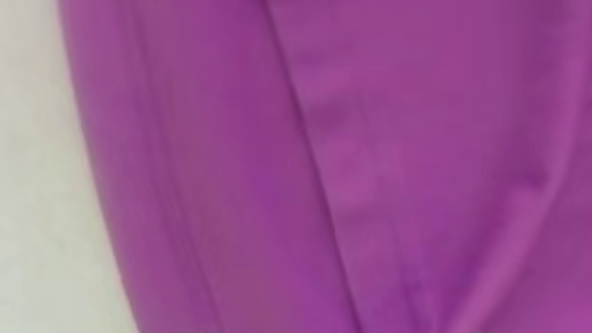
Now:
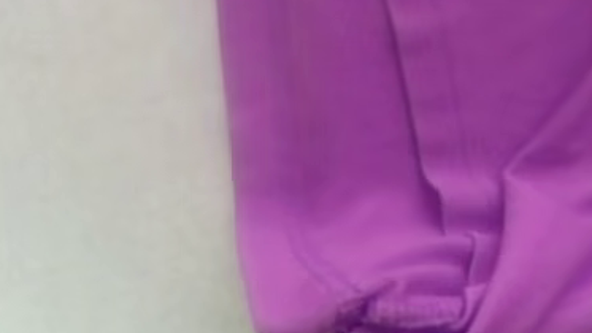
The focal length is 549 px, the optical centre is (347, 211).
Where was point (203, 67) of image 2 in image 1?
[40, 55]
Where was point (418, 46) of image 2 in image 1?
out of view
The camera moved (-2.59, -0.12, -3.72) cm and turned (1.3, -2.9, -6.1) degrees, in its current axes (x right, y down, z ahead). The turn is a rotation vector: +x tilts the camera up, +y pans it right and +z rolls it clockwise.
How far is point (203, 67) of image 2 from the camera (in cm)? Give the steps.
Match in image 1: (40, 55)
Lens distortion: too large to triangulate
Depth by eye: about 17.2 cm
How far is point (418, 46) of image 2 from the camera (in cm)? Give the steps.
Match in image 1: out of view, so can't triangulate
Depth by eye: about 18.1 cm
